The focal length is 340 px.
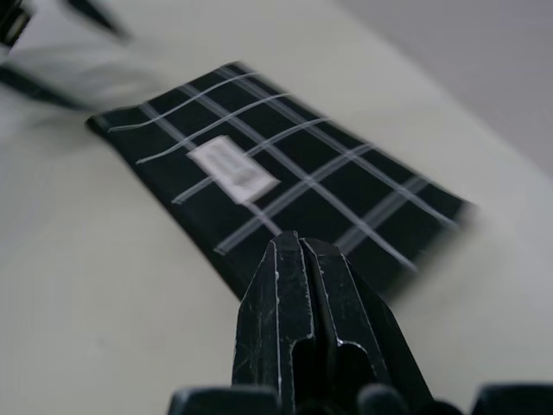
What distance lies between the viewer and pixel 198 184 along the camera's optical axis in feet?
0.696

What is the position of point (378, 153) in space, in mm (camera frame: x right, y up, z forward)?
(70, 36, 225)

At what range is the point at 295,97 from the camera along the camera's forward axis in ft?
0.904

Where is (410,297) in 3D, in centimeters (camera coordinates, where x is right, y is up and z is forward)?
(7.5, -4.9, 18.3)

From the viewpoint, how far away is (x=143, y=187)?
227 millimetres

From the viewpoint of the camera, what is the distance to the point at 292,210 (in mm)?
186

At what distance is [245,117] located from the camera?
24.8 centimetres

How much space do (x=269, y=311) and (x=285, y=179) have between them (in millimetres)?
150

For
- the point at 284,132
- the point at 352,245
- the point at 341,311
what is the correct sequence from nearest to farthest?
1. the point at 341,311
2. the point at 352,245
3. the point at 284,132

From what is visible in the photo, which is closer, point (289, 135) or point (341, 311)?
point (341, 311)

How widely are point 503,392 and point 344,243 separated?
5.02 inches

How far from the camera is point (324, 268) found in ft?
0.236

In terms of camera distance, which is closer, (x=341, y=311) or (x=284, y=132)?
(x=341, y=311)

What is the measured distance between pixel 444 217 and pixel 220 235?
12.7 centimetres

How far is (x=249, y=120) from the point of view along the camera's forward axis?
0.245 meters

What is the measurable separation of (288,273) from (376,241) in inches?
4.52

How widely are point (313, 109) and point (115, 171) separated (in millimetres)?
149

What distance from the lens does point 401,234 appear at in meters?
0.180

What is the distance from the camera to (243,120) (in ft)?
0.806

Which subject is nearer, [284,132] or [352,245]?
[352,245]

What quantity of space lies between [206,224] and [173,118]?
9.9 centimetres

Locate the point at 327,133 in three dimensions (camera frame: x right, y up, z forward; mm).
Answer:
(38, 51, 236)

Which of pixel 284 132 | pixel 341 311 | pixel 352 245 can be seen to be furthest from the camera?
pixel 284 132
